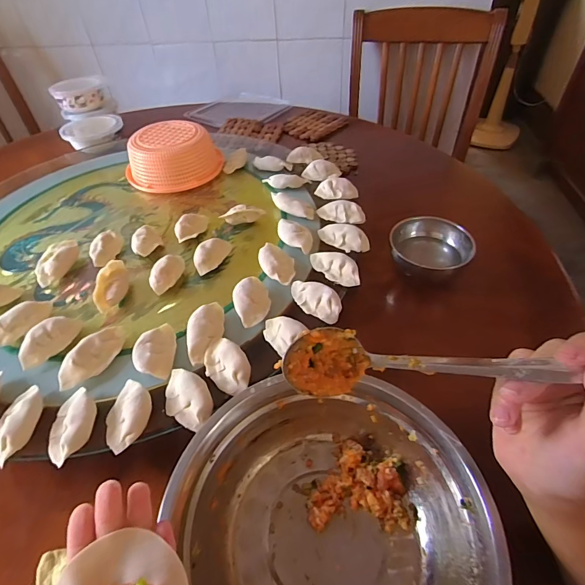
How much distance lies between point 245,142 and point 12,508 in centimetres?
73.3

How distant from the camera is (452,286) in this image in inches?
20.60

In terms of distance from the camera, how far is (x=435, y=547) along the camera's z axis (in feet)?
1.007

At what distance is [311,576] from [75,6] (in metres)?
1.516

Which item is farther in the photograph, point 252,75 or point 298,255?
point 252,75

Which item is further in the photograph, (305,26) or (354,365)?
(305,26)

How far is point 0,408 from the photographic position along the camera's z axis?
14.69 inches

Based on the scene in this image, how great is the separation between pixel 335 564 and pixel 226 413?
155mm

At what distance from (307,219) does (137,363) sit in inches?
12.33

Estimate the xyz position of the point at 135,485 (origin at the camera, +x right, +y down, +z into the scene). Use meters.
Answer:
(-0.100, 0.123, 0.238)

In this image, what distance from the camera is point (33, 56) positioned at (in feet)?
4.220

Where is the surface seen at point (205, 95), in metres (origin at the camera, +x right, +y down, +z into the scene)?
(-0.295, -0.668, 1.271)

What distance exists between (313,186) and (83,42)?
42.68 inches

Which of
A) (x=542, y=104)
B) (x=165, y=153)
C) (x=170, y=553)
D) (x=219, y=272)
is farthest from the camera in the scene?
(x=542, y=104)

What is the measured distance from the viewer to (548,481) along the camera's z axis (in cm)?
21.6

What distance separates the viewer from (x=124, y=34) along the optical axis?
1.160 meters

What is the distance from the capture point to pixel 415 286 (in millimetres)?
517

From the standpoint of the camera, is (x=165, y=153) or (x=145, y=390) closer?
(x=145, y=390)

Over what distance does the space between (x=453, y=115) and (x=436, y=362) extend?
1.250m

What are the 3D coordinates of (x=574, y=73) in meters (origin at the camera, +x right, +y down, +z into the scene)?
(1.459, -1.130, 1.937)

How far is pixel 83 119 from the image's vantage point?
882 mm

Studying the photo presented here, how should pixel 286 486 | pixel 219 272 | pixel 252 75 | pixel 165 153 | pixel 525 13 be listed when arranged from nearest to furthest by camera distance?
pixel 286 486
pixel 219 272
pixel 165 153
pixel 252 75
pixel 525 13

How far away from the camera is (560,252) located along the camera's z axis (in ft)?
6.530
